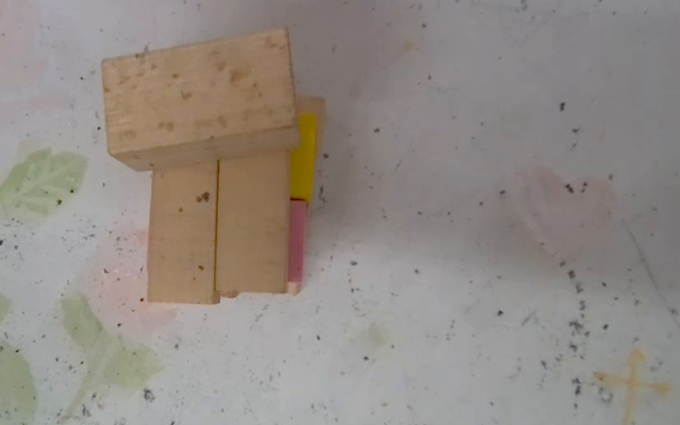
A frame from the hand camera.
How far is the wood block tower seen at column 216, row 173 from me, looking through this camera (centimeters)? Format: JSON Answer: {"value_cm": 19.1}
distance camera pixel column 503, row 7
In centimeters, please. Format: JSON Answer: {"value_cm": 24.8}
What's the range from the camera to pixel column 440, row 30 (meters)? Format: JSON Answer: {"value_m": 0.246}
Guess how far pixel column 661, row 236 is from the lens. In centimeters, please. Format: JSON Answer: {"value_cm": 24.1}
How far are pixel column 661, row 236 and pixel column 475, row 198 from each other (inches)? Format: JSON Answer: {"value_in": 2.7}
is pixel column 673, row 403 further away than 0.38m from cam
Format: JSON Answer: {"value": false}
